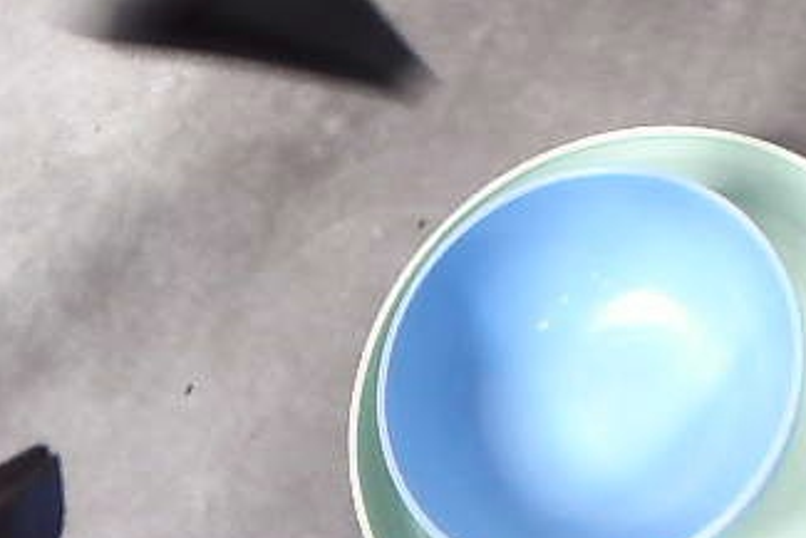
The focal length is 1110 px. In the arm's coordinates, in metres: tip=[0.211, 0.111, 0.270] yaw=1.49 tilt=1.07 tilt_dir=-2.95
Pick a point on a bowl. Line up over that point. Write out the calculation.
Bowl: at (584, 378)
Spot straight below the gripper: below the image
Offset right in the image ≈ -0.067 m
Offset up in the image ≈ 0.136 m
Image right, in the arm's axes = (cos(yaw), sin(yaw)) = (cos(1.49), sin(1.49)) = (0.081, 0.997)
Image up, in the arm's axes = (-sin(yaw), cos(yaw)) = (-0.997, 0.081)
Move = offset right × image right + offset up × image up = -0.067 × (0.081, 0.997) + 0.136 × (-0.997, 0.081) = (-0.141, -0.056) m
New position = tip + move = (0.211, 0.111) + (-0.141, -0.056) = (0.070, 0.055) m
Distance to move = √((-0.141)² + (-0.056)²) = 0.152 m
Already lined up (within 0.02 m)? 0.152 ≥ 0.02, so no
